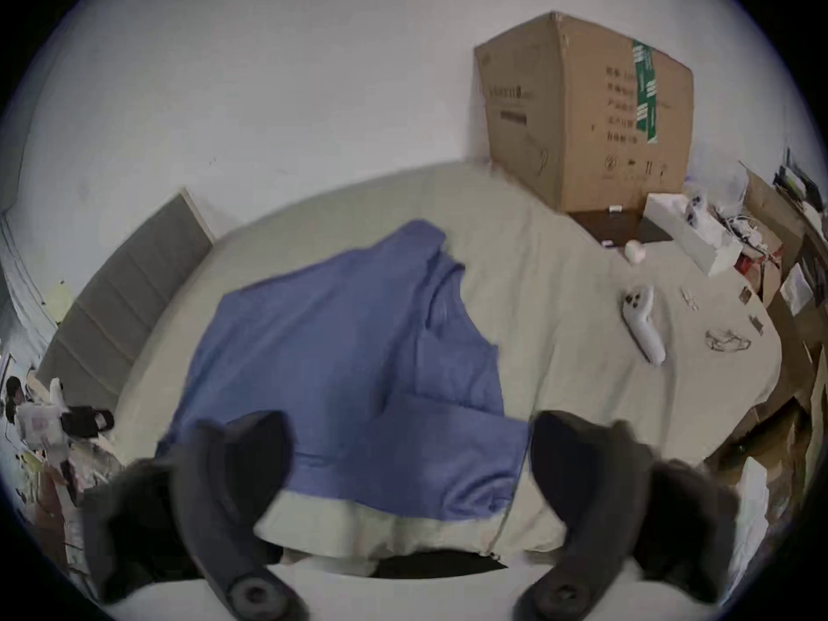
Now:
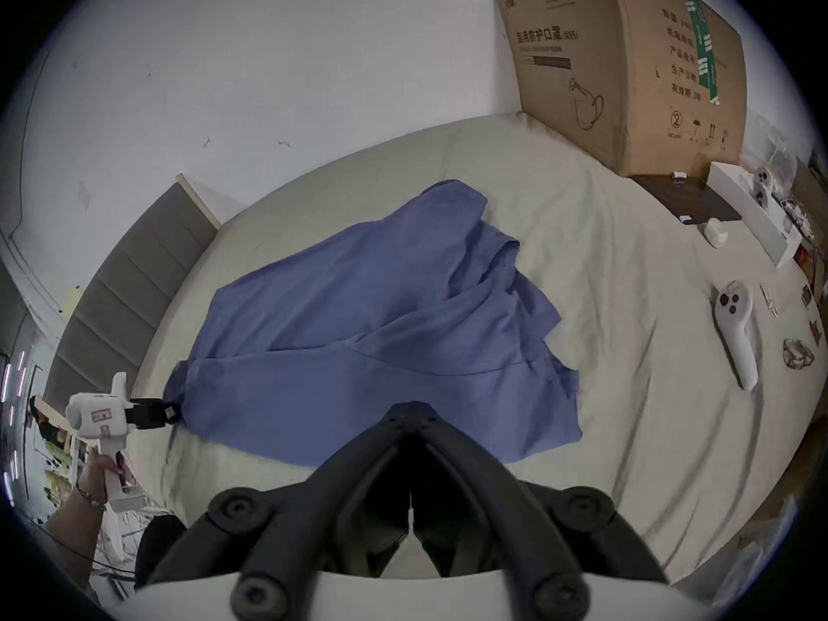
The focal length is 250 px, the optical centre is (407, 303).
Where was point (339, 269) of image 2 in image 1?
[334, 282]
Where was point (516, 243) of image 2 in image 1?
[463, 267]
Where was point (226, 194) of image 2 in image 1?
[224, 211]
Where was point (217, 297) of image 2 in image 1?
[224, 301]
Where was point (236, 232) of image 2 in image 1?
[232, 247]
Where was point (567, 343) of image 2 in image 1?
[491, 329]
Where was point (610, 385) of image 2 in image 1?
[521, 355]
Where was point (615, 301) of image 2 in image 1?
[529, 304]
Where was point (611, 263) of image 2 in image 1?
[531, 279]
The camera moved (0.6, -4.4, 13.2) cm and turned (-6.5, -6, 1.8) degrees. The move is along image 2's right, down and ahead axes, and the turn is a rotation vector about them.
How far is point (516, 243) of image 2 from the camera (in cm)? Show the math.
Same point in image 1: (463, 267)
Lens distortion: too large to triangulate
Depth by eye ≈ 29.6 cm
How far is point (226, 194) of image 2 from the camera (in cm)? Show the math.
Same point in image 1: (224, 211)
Lens distortion: too large to triangulate
Depth by eye ≈ 94.1 cm
